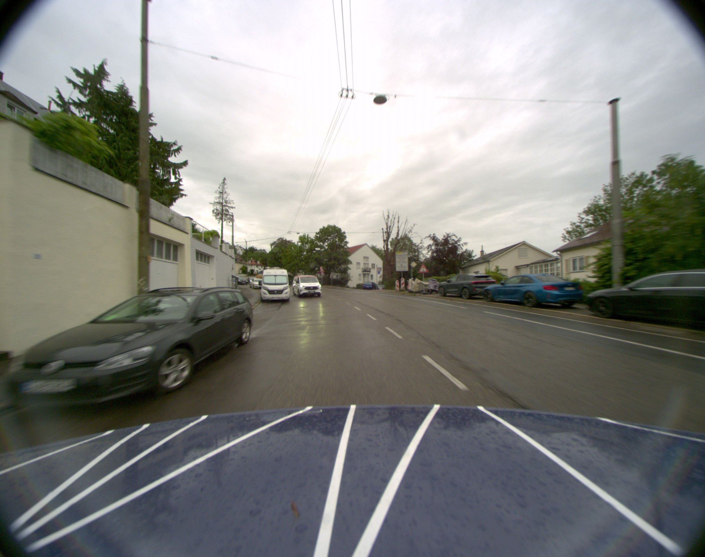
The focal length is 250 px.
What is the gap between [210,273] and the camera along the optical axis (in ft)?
48.5

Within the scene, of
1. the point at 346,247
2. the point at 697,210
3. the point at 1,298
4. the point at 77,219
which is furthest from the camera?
the point at 346,247

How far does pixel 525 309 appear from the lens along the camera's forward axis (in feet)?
36.0

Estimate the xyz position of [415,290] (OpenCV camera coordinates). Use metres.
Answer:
(5.52, 0.82, 22.27)

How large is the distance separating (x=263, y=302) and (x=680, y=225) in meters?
19.9

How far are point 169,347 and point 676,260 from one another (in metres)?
14.6

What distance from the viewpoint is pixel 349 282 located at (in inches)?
2206

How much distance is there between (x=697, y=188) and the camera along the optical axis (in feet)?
27.6

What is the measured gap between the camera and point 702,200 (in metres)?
8.38

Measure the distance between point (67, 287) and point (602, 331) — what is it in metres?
13.9

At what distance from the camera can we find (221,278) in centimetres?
1579

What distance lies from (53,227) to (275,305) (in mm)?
12387

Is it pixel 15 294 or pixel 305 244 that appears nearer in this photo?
pixel 15 294

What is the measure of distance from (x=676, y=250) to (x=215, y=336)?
13286mm

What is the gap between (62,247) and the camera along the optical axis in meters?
5.80

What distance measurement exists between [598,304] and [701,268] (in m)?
3.34

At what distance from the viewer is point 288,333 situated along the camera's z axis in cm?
799

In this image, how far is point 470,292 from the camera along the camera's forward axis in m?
14.8

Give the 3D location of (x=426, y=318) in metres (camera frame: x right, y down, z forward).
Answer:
(2.84, 1.46, 9.72)

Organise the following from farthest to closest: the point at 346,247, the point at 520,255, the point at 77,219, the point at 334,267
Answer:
the point at 334,267, the point at 346,247, the point at 520,255, the point at 77,219

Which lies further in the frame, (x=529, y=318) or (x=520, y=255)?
(x=520, y=255)

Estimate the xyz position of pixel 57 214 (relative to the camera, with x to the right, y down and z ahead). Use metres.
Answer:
(-6.84, -1.53, 5.72)

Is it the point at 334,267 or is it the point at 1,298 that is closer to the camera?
the point at 1,298
